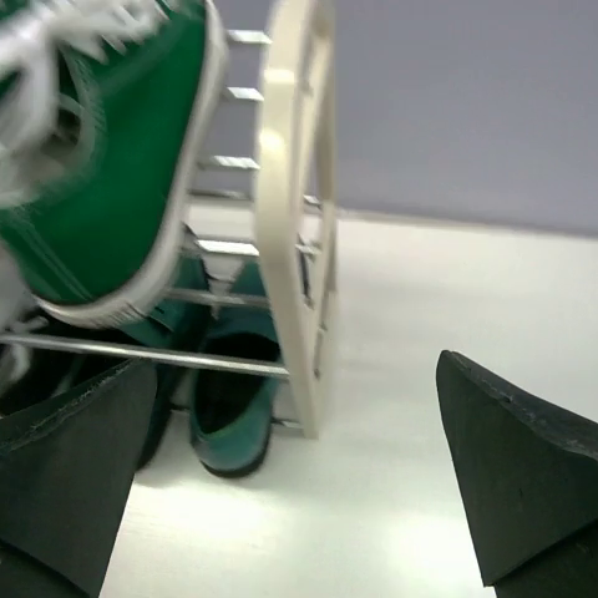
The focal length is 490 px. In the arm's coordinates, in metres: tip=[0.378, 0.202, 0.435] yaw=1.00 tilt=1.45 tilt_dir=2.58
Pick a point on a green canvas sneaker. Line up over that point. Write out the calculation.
Green canvas sneaker: at (86, 206)
Spot straight below the gripper: (335, 544)
Error right in the picture ≈ -0.077 m
Error up in the picture ≈ 0.065 m
Picture right, in the arm's axes = (cos(yaw), sin(yaw)) = (cos(1.00), sin(1.00)) = (0.540, 0.841)
Picture up, in the arm's axes = (-sin(yaw), cos(yaw)) = (-0.841, 0.540)
Move = error right · picture right + error up · picture up = -0.077 · (0.540, 0.841) + 0.065 · (-0.841, 0.540) = (-0.096, -0.030) m
New position = tip + move = (0.378, 0.202) + (-0.096, -0.030) = (0.282, 0.172) m
Length of the move = √((-0.096)² + (-0.030)²) = 0.101 m
Lined up to begin with (within 0.02 m)? 0.101 ≥ 0.02, so no
